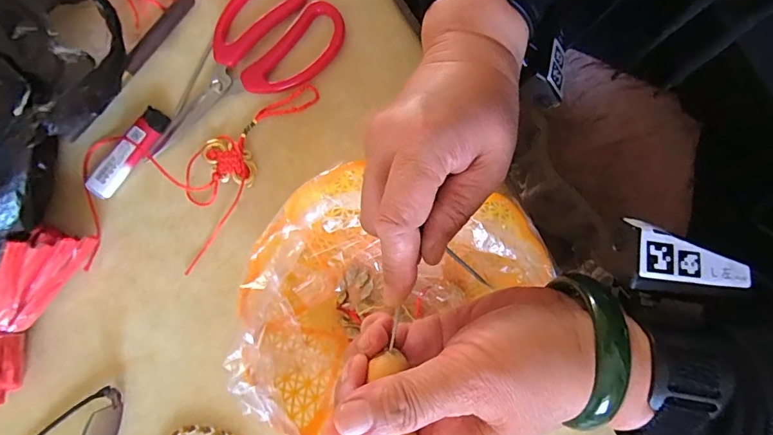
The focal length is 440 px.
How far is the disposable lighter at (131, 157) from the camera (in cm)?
35.3
